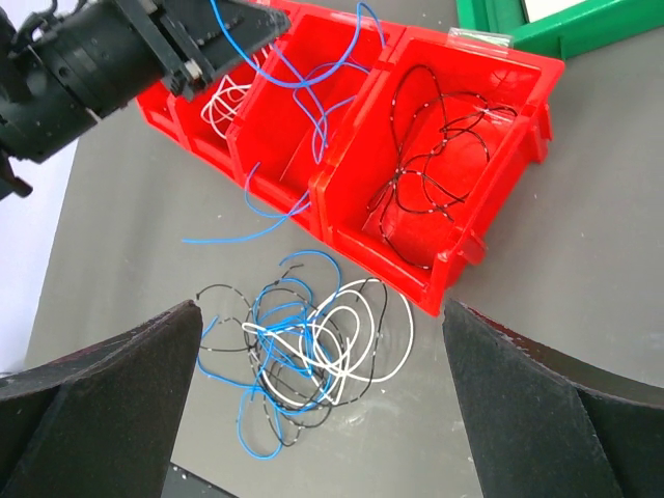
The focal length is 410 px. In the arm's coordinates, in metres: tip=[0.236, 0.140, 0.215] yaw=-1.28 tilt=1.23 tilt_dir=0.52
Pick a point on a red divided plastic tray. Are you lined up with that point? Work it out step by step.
Red divided plastic tray: pixel (418, 253)
Spot straight below the gripper: (462, 342)
Gap right in the image ≈ -0.029 m
Gap up in the image ≈ 0.074 m
Image right, in the arm's axes = (cos(yaw), sin(yaw)) = (cos(-1.28), sin(-1.28)) = (0.287, -0.958)
Image up, in the arm's axes = (-sin(yaw), cos(yaw)) = (0.958, 0.287)
Move = gap right · image right + gap up · image up = -0.029 · (0.287, -0.958) + 0.074 · (0.958, 0.287) = (0.063, 0.049) m
Goal = tip + move = (0.236, 0.140) + (0.063, 0.049) = (0.299, 0.189) m
Length of the move = √(0.063² + 0.049²) = 0.080 m
Lined up (within 0.02 m)? 0.080 ≥ 0.02, so no
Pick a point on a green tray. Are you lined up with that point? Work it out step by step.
Green tray: pixel (591, 25)
Spot straight below the gripper: (462, 342)
Gap right in the image ≈ 0.118 m
Gap up in the image ≈ 0.204 m
Image right, in the arm's axes = (cos(yaw), sin(yaw)) = (cos(-1.28), sin(-1.28)) = (0.287, -0.958)
Image up, in the arm's axes = (-sin(yaw), cos(yaw)) = (0.958, 0.287)
Move = gap right · image right + gap up · image up = 0.118 · (0.287, -0.958) + 0.204 · (0.958, 0.287) = (0.229, -0.054) m
Goal = tip + move = (0.236, 0.140) + (0.229, -0.054) = (0.465, 0.086) m
Length of the move = √(0.229² + (-0.054)²) = 0.235 m
Lined up (within 0.02 m)? 0.235 ≥ 0.02, so no
